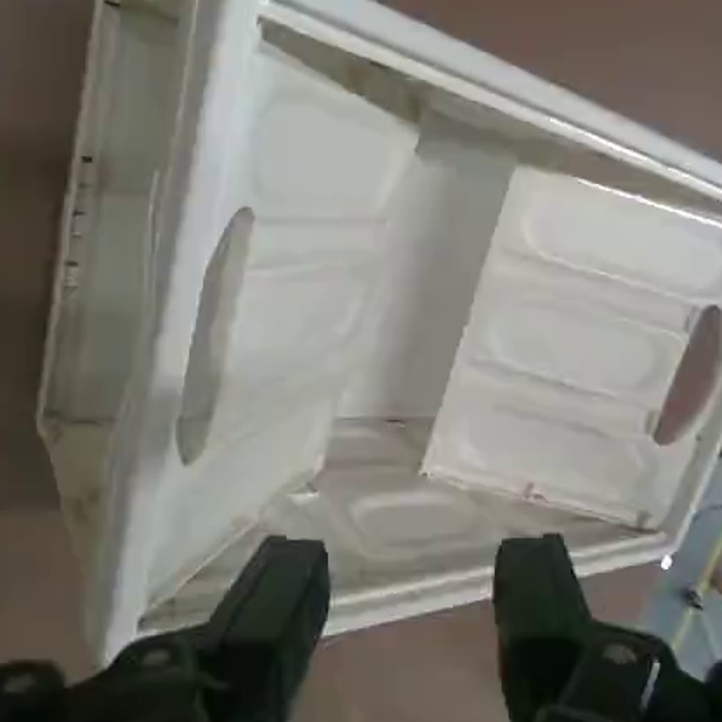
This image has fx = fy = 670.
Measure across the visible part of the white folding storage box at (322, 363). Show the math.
Real size ≈ 47.1 cm
Edges: (62, 252), (687, 520)
Apparent size = sqrt((687 - 62)^2 + (520 - 252)^2) = 680 px
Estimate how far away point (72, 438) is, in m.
0.412
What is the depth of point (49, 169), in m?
0.385
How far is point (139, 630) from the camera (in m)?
0.277
